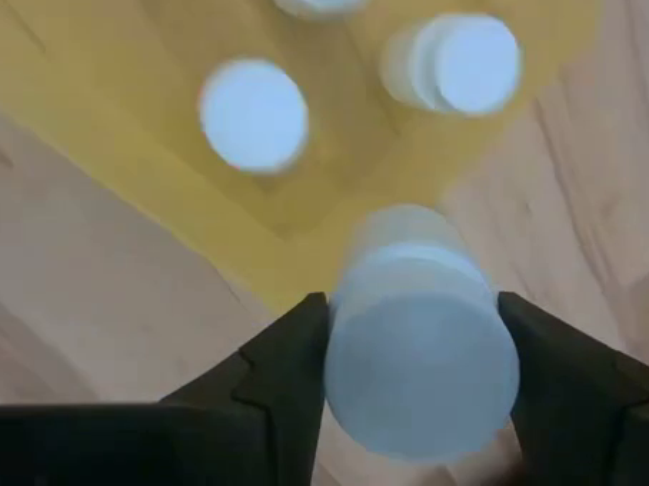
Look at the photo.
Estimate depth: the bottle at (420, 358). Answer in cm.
About 8.0 cm
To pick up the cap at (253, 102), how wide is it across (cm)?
About 3.6 cm
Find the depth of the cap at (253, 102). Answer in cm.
About 16.0 cm
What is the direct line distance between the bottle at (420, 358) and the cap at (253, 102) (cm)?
About 11.5 cm
